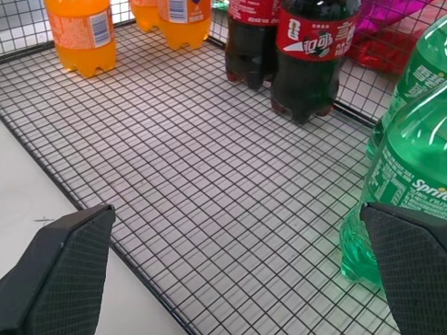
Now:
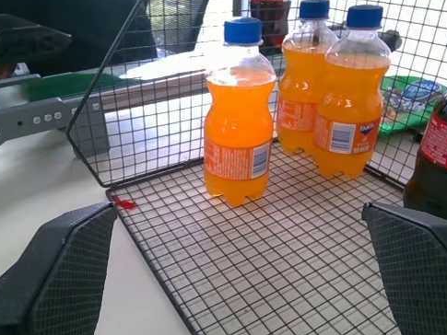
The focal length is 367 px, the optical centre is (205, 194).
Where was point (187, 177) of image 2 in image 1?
[46, 56]
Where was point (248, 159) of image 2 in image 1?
[87, 28]
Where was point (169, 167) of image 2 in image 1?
[27, 48]
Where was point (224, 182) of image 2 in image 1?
[72, 53]
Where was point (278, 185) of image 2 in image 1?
[130, 58]
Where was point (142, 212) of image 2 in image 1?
[1, 87]
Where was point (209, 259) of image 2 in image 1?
[62, 118]
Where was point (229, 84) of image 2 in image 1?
out of view
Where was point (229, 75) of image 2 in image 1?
out of view
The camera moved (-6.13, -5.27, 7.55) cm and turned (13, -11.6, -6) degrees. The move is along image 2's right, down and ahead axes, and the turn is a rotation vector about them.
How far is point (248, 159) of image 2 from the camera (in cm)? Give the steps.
Same point in image 1: (87, 28)
Lens distortion: small
With the camera's turn undone = (87, 28) rotated by (-13, 11.6, 6) degrees = (182, 118)
Disparity in x = 182 - 248 = -66 px
Pixels from centre = 182 - 205 = -23 px
Depth = (focal length * move right - pixels from centre * move ahead) / disparity = (367 * (-6.13) - (-23) * 7.55) / (-66) = (-2249.71 - (-173.65)) / (-66) = -2076.06 / (-66) = 31.5 cm
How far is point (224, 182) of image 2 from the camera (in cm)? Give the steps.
Same point in image 1: (72, 53)
Lens distortion: small
With the camera's turn undone = (72, 53) rotated by (-13, 11.6, 6) degrees = (166, 139)
Disparity in x = 166 - 224 = -58 px
Pixels from centre = 166 - 205 = -39 px
Depth = (focal length * move right - pixels from centre * move ahead) / disparity = (367 * (-6.13) - (-39) * 7.55) / (-58) = (-2249.71 - (-294.45)) / (-58) = -1955.26 / (-58) = 33.7 cm
